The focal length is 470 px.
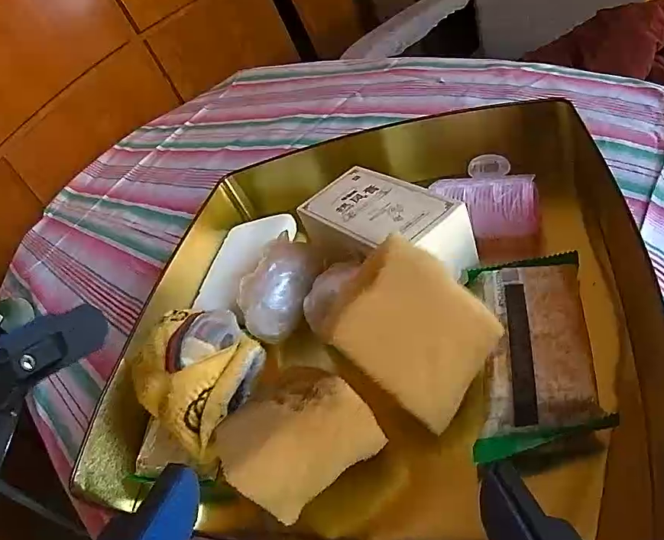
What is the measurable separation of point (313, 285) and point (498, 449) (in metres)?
0.136

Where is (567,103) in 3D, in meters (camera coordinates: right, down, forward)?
(0.151, -0.114, 0.267)

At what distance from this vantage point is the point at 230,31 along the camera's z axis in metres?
1.035

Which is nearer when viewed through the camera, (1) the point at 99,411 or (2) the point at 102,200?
(1) the point at 99,411

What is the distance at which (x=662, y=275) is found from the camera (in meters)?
0.218

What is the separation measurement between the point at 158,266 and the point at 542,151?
0.344m

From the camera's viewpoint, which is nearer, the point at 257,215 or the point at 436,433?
the point at 436,433

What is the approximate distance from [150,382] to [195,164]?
0.419 metres

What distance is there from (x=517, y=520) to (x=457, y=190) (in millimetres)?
216

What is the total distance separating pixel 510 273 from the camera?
0.228m

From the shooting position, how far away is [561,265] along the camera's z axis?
0.223 meters

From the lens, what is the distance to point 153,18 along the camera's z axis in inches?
34.80

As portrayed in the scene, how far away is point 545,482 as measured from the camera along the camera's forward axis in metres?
0.170

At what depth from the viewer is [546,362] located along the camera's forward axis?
0.593ft

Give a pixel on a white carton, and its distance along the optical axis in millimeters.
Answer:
[387,214], 250 millimeters

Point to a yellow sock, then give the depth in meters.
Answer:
(188, 390), 0.209 meters

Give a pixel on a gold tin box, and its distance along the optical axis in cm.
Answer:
(646, 268), 16.2 cm

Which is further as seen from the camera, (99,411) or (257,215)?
(257,215)

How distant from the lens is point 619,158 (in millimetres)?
290

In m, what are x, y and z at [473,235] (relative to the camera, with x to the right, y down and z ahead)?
(0.075, -0.019, 0.243)
